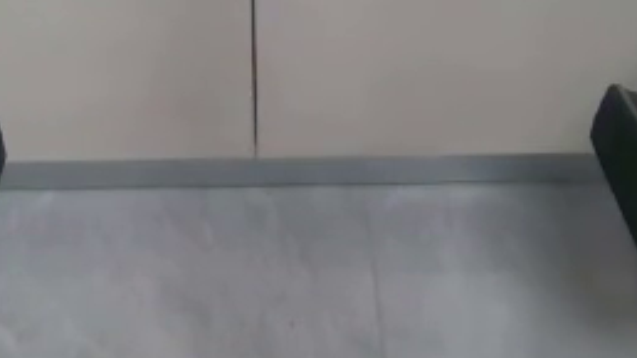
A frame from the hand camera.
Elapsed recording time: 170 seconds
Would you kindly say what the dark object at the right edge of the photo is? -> It appears to be one of the gripper's own fingers.
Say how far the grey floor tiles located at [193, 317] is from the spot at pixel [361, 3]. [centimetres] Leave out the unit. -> 40
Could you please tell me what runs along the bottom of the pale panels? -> A grey strip.
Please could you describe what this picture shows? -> The picture shows pale beige panels with a dark vertical seam above a grey band and a mottled grey surface, with dark gripper parts at the edges.
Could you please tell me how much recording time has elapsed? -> 170 seconds.
